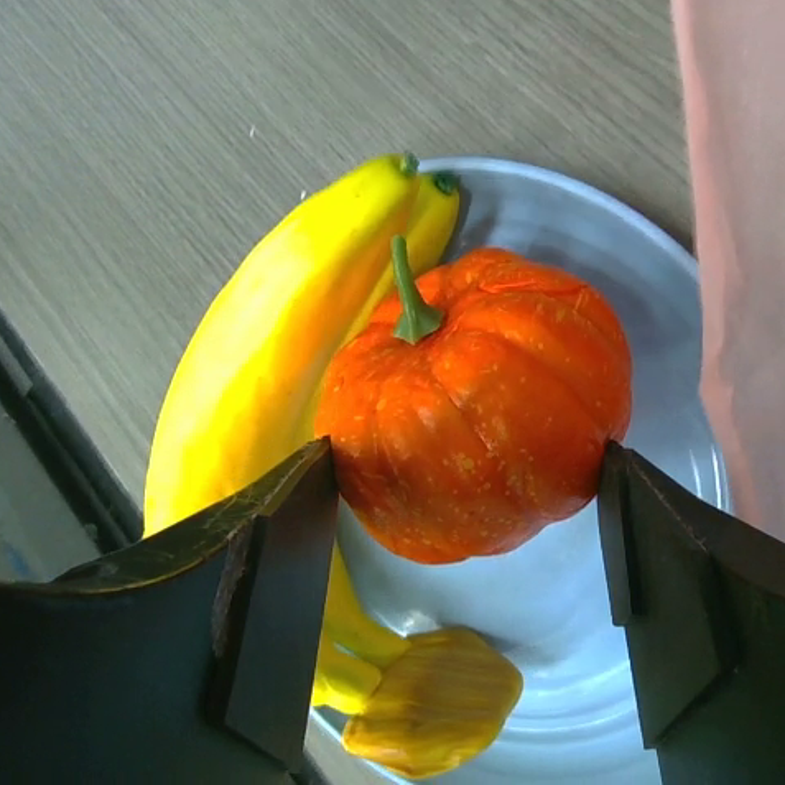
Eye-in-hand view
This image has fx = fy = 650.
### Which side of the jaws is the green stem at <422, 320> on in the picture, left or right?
left

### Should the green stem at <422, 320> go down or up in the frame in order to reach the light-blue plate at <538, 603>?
down

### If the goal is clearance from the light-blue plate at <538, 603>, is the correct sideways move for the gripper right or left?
left

